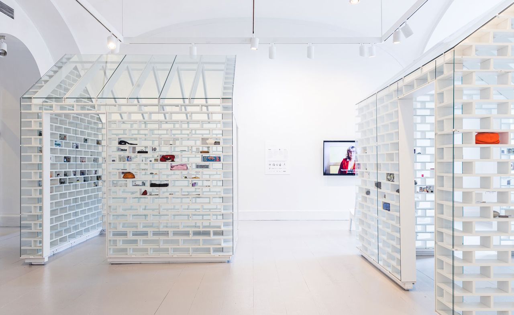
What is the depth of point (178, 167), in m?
4.76
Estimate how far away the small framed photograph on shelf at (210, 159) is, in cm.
476.2
